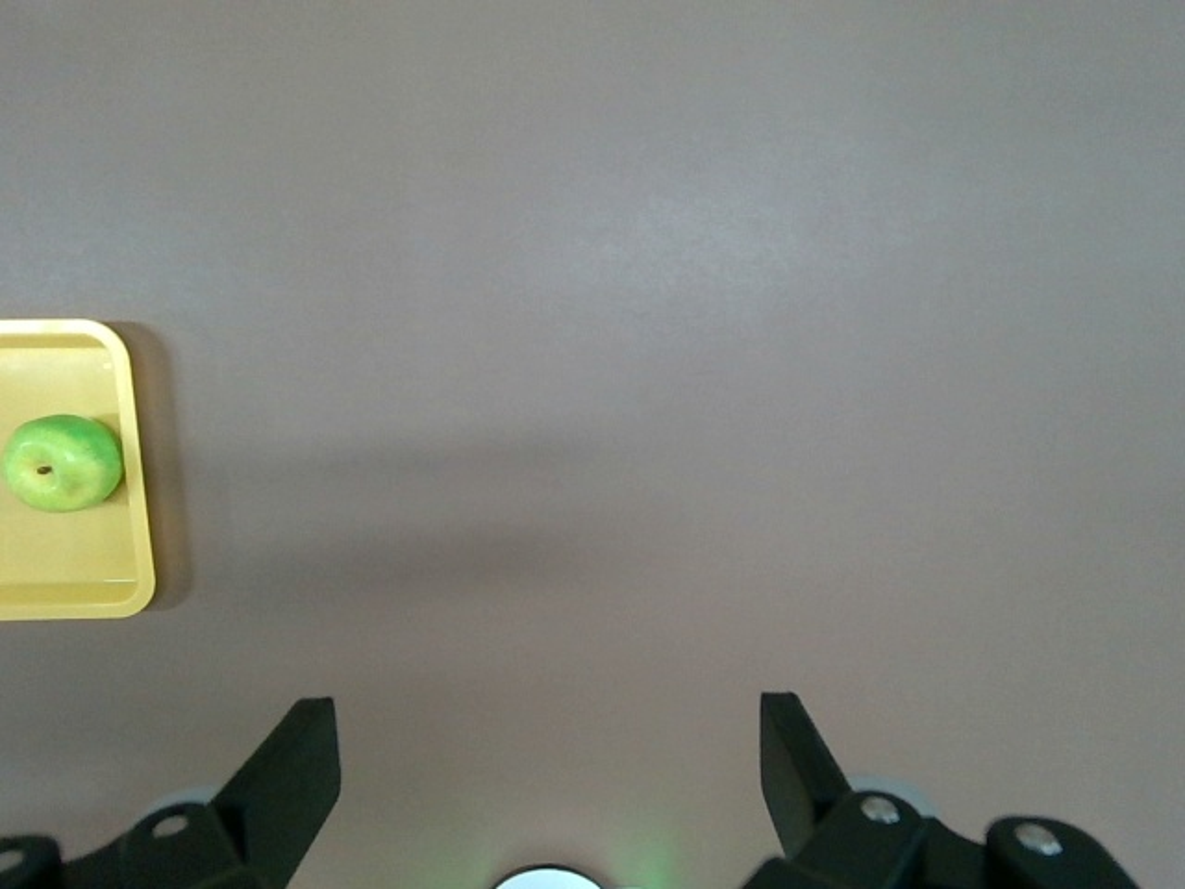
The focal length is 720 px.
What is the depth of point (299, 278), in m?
0.617
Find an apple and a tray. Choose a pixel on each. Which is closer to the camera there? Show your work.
Apple: pixel (62, 462), depth ~ 57.2 cm
Tray: pixel (76, 578), depth ~ 65.7 cm
Compare the depths: 57.2 < 65.7
Closer: apple
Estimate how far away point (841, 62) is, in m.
0.589
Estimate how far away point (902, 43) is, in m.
0.587
